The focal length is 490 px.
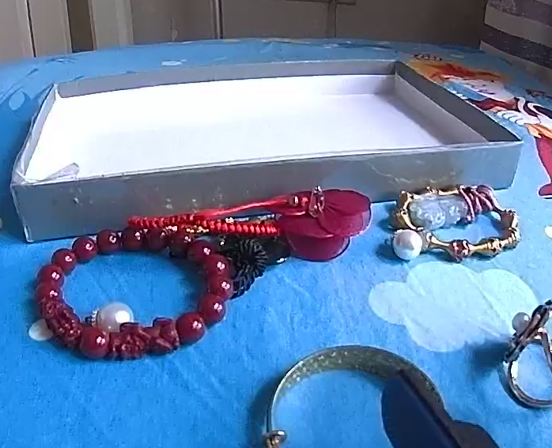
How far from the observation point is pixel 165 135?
322 mm

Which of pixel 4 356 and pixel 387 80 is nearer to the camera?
pixel 4 356

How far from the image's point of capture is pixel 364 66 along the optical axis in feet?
1.334

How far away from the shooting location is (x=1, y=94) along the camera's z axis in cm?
41.5

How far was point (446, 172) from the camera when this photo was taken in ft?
0.884

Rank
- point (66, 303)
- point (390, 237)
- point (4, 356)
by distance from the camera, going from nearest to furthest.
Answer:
point (4, 356)
point (66, 303)
point (390, 237)

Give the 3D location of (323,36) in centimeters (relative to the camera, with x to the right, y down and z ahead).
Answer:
(10.6, -37.0, 92.2)

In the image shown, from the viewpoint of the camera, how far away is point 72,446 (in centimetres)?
13.5

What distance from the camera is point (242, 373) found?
0.549 feet

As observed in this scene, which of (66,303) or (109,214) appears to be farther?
(109,214)

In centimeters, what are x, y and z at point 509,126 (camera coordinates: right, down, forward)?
(21.1, -8.6, 39.5)

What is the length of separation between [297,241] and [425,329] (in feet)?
0.223

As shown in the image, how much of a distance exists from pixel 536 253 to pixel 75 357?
23.1 cm

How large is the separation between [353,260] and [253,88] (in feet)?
0.682

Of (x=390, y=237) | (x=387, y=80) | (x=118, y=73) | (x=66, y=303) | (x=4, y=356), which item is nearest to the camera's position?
(x=4, y=356)

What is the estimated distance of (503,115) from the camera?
1.360 feet

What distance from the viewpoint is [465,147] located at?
0.265 metres

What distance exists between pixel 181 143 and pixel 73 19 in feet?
2.342

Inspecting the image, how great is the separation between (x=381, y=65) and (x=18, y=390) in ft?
1.239

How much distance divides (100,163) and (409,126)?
22.7cm

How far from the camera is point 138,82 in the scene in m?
0.359

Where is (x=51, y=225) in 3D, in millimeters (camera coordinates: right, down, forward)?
(-109, 0, 220)

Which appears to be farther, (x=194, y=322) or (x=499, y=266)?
(x=499, y=266)
